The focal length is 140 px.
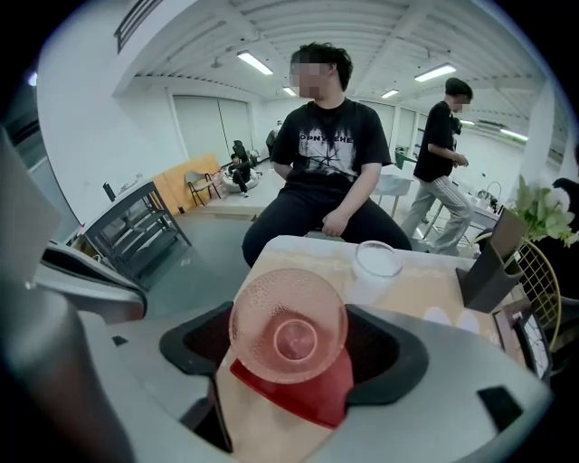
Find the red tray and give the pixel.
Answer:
[303, 398]

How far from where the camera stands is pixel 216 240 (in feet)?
4.37

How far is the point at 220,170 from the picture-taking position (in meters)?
2.96

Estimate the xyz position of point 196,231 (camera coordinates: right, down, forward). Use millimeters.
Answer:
(-1159, -44, 1503)

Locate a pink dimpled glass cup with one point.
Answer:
(288, 336)

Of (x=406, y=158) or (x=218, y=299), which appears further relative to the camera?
(x=406, y=158)

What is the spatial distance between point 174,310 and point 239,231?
3.150 ft

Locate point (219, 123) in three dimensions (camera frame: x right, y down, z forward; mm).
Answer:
(-1943, -3093, 2879)

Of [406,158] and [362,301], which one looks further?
[406,158]

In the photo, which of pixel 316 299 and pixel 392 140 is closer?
pixel 316 299

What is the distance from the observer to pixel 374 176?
487 millimetres

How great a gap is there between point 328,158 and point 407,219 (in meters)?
1.33

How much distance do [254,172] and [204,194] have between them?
1.24m

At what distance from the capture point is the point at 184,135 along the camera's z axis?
2076 mm

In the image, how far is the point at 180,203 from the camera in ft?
7.12

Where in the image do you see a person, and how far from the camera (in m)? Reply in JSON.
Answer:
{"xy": [330, 154], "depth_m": 0.505}

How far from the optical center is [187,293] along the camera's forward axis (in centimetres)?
88.0

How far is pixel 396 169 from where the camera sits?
140.3cm

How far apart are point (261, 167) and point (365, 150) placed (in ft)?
13.83

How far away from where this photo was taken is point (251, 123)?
12.696 feet
